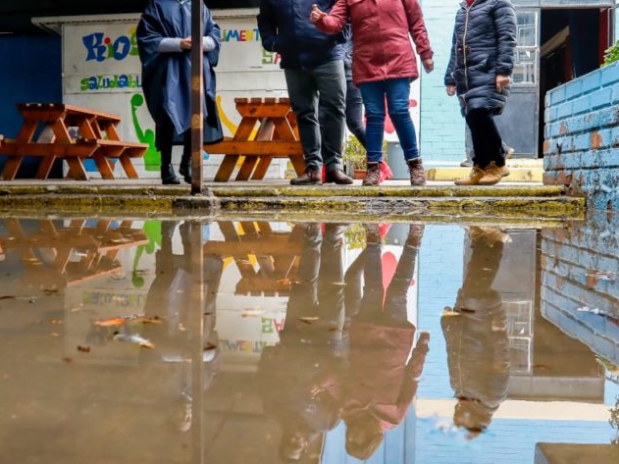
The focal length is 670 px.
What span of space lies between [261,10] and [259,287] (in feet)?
12.2

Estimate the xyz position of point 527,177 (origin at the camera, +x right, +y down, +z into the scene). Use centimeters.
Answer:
(321, -82, 1027)

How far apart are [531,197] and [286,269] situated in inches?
115

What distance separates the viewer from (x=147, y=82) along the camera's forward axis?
5471mm

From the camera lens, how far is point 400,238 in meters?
3.22

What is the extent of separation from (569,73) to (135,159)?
9.25 meters

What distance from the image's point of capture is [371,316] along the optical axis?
163 centimetres

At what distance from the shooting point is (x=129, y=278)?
2.09m

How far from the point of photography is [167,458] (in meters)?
0.85

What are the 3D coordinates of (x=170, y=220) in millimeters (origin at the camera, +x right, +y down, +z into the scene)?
(-867, -73, 4122)

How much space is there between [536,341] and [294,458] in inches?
30.3

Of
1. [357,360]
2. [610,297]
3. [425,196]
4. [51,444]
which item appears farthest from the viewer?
[425,196]

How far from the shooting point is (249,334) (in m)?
1.46

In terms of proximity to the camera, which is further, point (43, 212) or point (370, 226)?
point (43, 212)

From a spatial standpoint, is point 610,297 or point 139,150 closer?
point 610,297

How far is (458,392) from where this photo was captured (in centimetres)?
113

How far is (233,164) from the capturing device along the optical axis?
6.97 meters

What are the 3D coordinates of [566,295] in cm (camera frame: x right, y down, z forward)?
(71, 18, 195)

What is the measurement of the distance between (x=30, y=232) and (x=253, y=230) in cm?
117

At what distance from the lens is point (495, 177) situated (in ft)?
18.3

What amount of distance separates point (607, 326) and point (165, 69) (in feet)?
14.7

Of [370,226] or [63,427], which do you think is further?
[370,226]

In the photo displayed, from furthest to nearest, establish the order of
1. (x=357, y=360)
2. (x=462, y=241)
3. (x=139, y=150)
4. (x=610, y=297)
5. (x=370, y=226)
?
(x=139, y=150) > (x=370, y=226) > (x=462, y=241) > (x=610, y=297) > (x=357, y=360)
